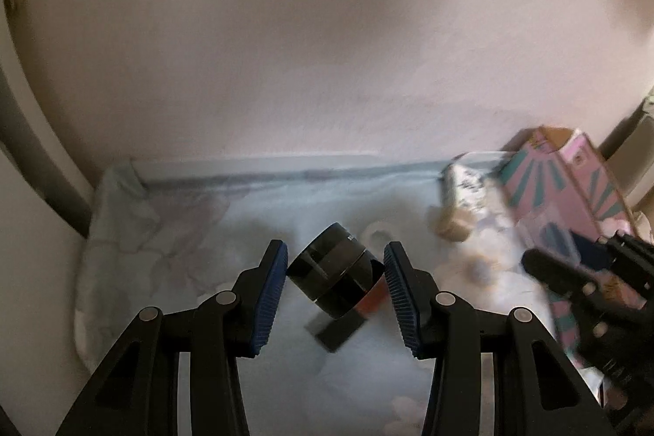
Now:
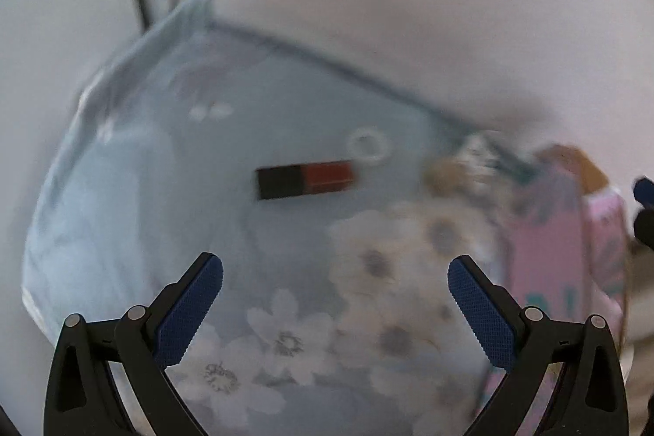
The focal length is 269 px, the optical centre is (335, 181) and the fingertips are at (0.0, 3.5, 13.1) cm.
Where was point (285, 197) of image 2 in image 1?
[350, 336]
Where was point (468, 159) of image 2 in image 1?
[465, 195]
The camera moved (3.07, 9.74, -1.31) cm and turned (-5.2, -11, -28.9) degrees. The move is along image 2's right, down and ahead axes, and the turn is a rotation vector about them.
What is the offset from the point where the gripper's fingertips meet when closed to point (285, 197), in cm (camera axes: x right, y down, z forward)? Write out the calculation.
Same point in image 1: (350, 336)
Lens distortion: too large to triangulate
Depth by eye ≈ 21.2 cm
Right of the camera = (x - centre x) · depth / focal length = (285 - 335) · 21.2 / 269 = -3.9 cm
Down from the camera = (y - centre y) · depth / focal length = (197 - 181) · 21.2 / 269 = 1.3 cm
Offset = (right, down, depth) - fingertips = (-3.9, 1.3, 21.2) - (0.0, 3.5, 13.1) = (-3.9, -2.2, 8.1) cm
Between the fingers? no
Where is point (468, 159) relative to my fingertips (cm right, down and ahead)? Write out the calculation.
Same point in image 1: (465, 195)
Lens distortion: too large to triangulate
Depth by eye ≈ 26.8 cm
Right of the camera ≈ 14.6 cm
Down from the camera ≈ -2.4 cm
Offset = (right, down, depth) - fingertips = (14.6, -2.4, 26.8) - (0.0, 3.5, 13.1) = (14.6, -5.9, 13.7) cm
Between the fingers? no
